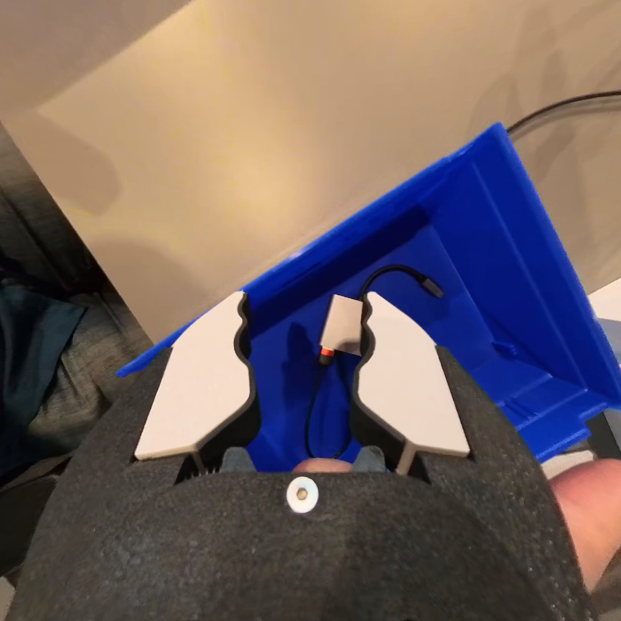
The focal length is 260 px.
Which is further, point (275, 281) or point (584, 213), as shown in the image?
point (584, 213)

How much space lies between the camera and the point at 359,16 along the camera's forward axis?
0.753ft

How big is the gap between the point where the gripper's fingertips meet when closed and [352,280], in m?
0.128

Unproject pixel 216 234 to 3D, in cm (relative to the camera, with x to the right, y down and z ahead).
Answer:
(-9.3, -7.5, 25.7)

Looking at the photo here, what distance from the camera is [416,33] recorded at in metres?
0.232

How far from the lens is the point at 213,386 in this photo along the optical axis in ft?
0.250

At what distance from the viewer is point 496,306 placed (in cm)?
24.2

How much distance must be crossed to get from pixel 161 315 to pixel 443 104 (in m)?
0.339

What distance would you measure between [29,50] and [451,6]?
0.372 meters

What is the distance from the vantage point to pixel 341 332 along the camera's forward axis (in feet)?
0.830

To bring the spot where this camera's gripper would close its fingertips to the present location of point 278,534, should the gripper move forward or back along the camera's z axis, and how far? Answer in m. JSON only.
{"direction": "back", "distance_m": 0.099}

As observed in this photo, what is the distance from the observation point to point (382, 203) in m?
0.156

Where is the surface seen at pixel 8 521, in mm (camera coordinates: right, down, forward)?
(-359, 251, 309)

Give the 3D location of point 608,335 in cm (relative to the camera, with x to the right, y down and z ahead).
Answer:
(26.7, 2.2, 23.4)

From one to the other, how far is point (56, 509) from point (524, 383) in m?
0.304

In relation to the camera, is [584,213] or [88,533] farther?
[584,213]

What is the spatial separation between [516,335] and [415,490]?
0.835ft

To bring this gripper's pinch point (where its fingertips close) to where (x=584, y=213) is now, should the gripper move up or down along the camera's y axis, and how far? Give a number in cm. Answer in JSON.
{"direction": "up", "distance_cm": 8.8}

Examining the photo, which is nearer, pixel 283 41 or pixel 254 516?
pixel 254 516

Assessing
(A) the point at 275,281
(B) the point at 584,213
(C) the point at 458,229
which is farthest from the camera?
(B) the point at 584,213

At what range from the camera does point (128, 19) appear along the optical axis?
227 millimetres

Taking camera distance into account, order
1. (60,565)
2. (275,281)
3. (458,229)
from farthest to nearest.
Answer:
(458,229), (275,281), (60,565)

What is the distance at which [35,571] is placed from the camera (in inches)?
1.72

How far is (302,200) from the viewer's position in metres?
0.253

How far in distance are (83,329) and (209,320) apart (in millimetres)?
450

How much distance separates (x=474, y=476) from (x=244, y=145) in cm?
28.5

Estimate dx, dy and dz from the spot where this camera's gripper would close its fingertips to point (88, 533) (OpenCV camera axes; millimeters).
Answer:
(-39, 49, -96)
